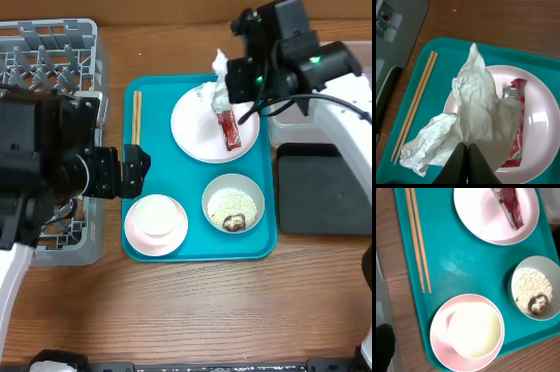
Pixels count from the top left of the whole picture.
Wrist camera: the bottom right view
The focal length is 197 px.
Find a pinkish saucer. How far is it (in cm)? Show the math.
Location: (440, 341)
Opposite edges: (429, 333), (503, 333)
Size in pixels = 503 - 429 = 74 px
True size ~ 11.6 cm
Distance = focal length * true size / size in pixels = 197 * 11.6 / 74 = 30.9 cm
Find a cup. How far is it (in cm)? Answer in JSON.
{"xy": [473, 330], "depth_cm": 33.6}
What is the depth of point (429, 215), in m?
0.372
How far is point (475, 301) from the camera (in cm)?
33.1
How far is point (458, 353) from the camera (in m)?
0.322
